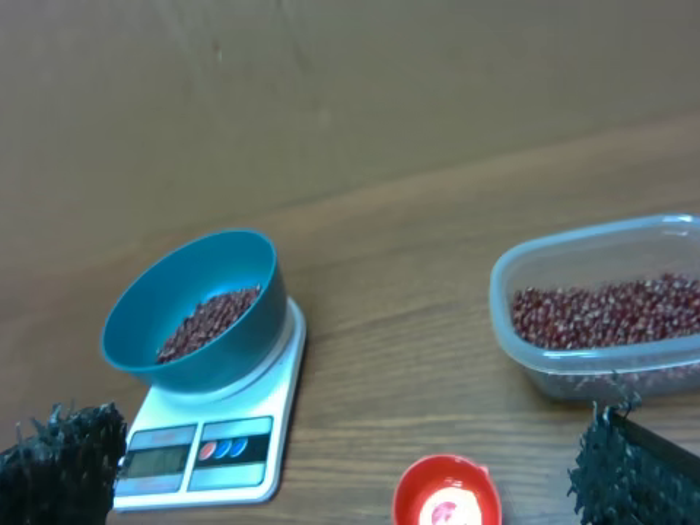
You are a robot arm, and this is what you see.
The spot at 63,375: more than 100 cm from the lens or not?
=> no
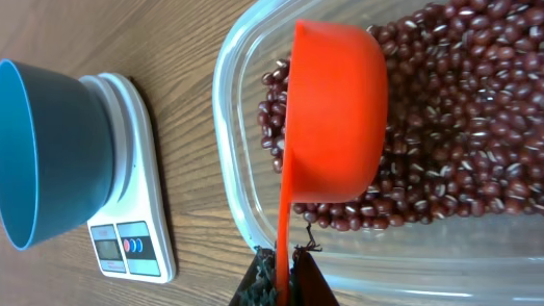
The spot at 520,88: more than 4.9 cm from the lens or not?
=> yes
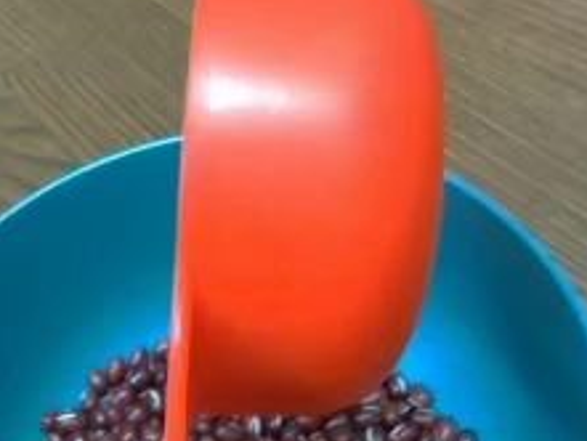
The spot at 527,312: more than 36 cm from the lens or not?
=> no
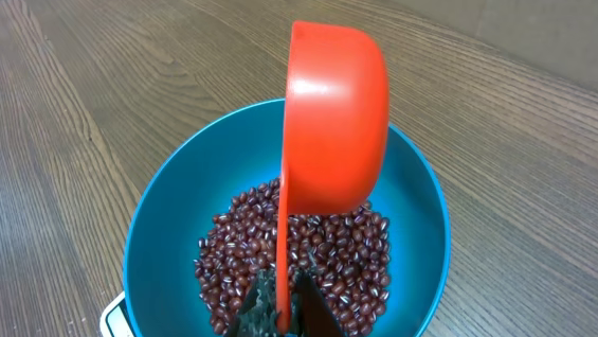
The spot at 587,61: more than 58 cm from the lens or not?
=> no
